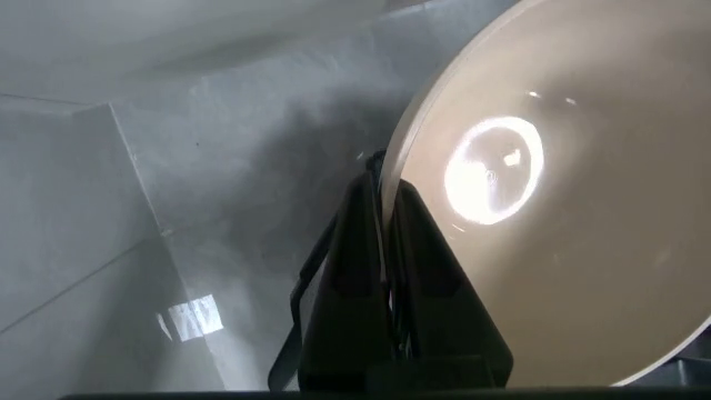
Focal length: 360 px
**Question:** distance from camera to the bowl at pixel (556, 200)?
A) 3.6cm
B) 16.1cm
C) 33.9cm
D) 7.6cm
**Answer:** B

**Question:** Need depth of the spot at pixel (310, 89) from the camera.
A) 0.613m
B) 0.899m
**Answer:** A

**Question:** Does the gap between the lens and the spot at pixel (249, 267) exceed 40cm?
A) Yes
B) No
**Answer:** A

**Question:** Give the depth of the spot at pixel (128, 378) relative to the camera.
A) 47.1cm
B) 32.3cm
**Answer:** A

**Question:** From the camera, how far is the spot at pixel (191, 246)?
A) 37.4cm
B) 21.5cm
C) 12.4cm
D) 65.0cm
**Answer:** D

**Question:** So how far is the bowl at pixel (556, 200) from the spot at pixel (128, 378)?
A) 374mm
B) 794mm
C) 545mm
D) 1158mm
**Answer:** C

